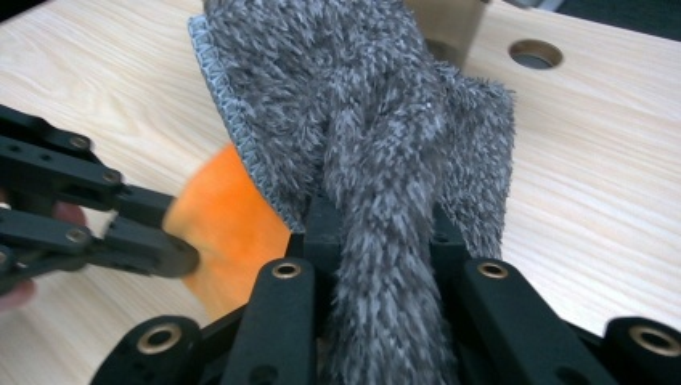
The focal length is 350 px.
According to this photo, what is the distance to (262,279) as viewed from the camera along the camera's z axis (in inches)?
2.76

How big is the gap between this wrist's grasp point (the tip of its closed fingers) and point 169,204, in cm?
9.6

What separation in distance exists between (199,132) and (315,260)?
254mm

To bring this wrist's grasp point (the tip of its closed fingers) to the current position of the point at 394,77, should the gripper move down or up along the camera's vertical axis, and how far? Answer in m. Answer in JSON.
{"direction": "up", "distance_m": 0.042}

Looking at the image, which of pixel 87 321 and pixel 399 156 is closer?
pixel 399 156

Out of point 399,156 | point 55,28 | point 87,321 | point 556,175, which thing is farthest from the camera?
point 55,28

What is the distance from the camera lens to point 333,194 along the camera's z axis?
0.308 feet

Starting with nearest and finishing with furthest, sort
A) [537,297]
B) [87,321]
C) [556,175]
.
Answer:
[537,297], [87,321], [556,175]

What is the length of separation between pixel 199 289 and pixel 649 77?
15.64 inches

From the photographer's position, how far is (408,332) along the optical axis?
0.066 meters

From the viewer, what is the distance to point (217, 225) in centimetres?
13.6

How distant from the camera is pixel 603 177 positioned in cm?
25.2

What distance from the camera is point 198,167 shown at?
274 millimetres

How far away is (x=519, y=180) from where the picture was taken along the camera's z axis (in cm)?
25.2

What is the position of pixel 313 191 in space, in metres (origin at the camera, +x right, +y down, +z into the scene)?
(-0.008, -0.001, 0.105)

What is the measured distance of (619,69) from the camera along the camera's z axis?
315 millimetres

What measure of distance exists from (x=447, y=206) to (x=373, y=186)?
0.040 metres

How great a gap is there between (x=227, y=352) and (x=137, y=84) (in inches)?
13.70

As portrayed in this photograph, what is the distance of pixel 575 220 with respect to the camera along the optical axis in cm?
23.3

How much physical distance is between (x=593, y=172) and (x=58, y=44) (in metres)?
0.535

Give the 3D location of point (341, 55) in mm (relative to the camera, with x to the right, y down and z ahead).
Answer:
(1, -44, 110)

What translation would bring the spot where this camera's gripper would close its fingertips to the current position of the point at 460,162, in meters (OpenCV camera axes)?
(0.035, -0.019, 0.013)

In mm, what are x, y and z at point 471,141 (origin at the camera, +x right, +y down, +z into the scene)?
(51, -20, 133)

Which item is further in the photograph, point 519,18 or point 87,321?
point 519,18

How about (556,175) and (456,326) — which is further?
(556,175)

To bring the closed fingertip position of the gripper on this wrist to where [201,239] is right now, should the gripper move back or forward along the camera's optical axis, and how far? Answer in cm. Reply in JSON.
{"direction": "forward", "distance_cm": 2.7}

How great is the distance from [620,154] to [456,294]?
10.60 inches
